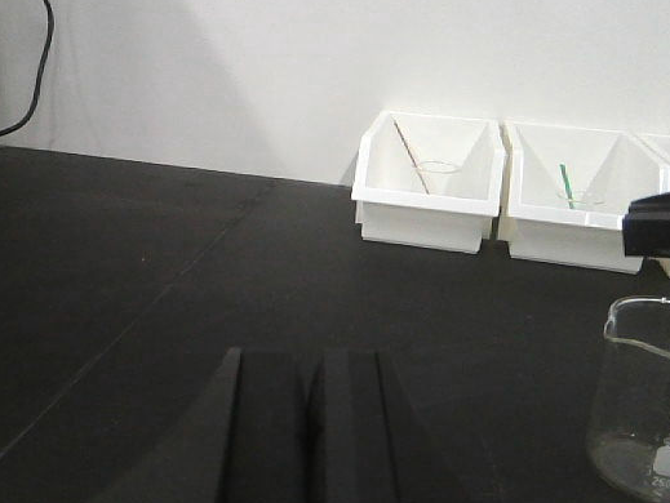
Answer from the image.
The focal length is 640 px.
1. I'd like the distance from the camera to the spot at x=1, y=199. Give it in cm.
77.4 centimeters.
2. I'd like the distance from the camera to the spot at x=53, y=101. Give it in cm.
95.2 centimeters.
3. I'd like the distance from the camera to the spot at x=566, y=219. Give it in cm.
66.2 centimeters.
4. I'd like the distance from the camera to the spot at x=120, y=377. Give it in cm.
44.6 centimeters.
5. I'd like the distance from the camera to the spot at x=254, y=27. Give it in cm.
86.8 centimeters.
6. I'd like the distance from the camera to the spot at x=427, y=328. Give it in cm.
54.6 centimeters.
